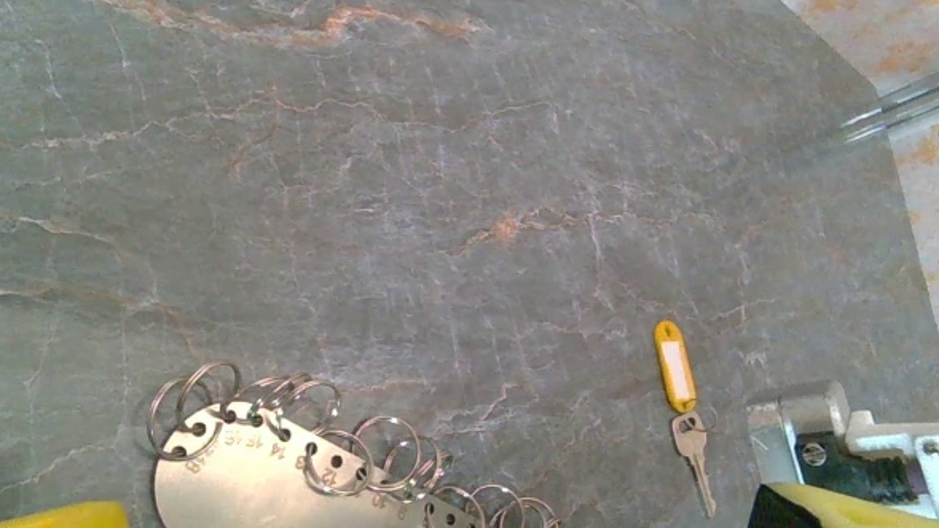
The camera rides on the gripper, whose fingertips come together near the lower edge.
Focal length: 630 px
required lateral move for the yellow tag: Right.
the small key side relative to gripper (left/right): Right.
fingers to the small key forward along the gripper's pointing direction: 18.0 cm.
